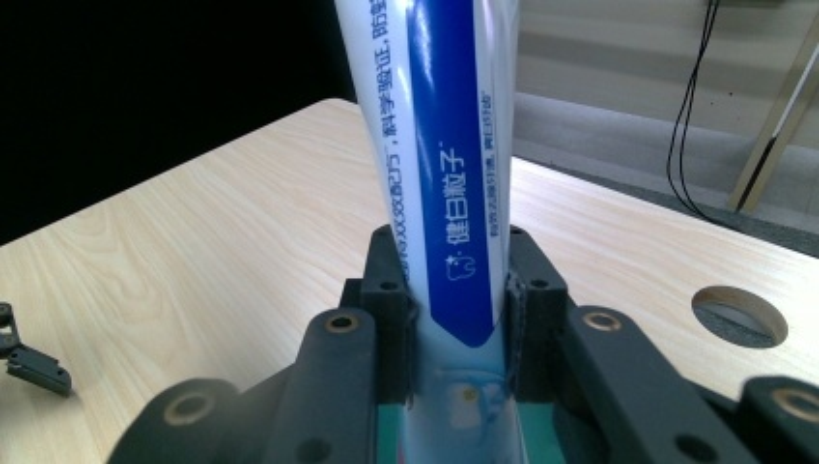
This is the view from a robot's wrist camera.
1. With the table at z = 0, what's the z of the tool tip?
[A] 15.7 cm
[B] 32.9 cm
A
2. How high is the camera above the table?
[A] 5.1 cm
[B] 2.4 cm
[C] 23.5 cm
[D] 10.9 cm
C
